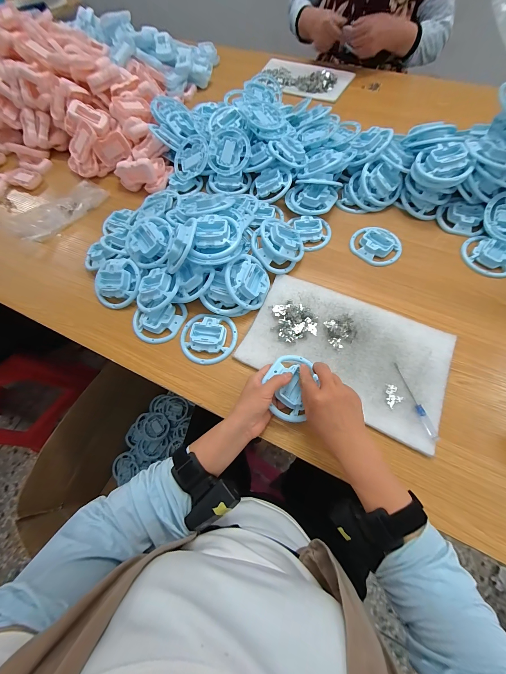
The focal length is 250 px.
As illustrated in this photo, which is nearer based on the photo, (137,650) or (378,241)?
(137,650)

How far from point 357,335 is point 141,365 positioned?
388mm

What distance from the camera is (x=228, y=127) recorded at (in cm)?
58.5

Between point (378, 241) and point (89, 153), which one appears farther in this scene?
point (89, 153)

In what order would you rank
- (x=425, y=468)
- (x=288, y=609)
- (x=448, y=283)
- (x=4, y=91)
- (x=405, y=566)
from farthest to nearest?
(x=4, y=91) → (x=448, y=283) → (x=425, y=468) → (x=405, y=566) → (x=288, y=609)

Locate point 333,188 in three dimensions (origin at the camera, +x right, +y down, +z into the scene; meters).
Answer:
(0.183, -0.338, 0.572)

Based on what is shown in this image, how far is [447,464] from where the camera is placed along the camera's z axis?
14.33 inches

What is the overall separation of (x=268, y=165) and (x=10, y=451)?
144.8 centimetres

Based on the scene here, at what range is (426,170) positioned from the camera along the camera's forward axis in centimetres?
50.6

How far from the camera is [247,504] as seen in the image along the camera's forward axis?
1.321 feet

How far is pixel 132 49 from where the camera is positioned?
2.345 feet

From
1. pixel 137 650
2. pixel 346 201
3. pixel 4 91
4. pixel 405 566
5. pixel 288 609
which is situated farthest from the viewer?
pixel 4 91

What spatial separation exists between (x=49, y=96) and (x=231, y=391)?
890 mm

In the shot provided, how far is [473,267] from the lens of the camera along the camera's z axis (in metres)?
0.501

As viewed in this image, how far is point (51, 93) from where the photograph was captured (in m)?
0.643

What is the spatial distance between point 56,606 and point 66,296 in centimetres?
50.5

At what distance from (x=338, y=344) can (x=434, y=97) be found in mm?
972

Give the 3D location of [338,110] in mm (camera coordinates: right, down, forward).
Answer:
(258, -682, 755)

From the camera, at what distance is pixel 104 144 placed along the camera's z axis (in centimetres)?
63.7

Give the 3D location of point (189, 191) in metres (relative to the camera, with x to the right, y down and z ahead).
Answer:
(-0.157, -0.362, 0.625)

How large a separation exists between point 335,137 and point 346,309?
1.491 ft

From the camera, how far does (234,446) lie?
34.5cm
